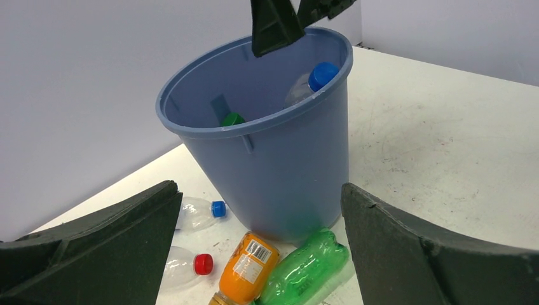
Which edge of the image, left or right, should be trimmed inward to remove the green bottle at (317, 260) while keeping the green cap at (234, 117)?
Right
Suppose someone rolled the green cap at (234, 117) directly at the green bottle at (317, 260). Would it head toward the right or left of the photo?
Right
